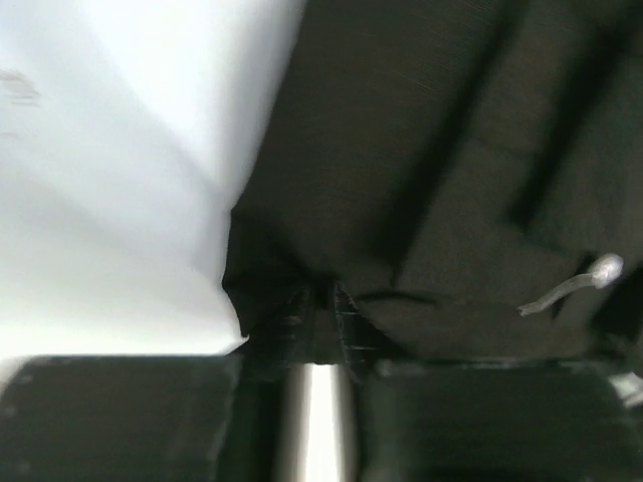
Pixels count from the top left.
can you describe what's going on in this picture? a dark gripper is at the bottom edge, close up to some dark, folded fabric. a blurry white sheet-like thing fills the left side, and a small pale cord or pull with a rounded end lies over on the right.
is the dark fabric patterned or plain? plain, with some folds
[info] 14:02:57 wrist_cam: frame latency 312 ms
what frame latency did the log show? the log shows a frame latency of 312 ms.
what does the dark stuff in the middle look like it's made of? it looks like some kind of cloth.
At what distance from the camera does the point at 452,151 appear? 5.2 in
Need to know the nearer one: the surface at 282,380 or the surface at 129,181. The surface at 282,380
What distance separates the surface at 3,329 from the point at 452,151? 7.0 in
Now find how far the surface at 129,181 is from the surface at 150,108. 0.9 in
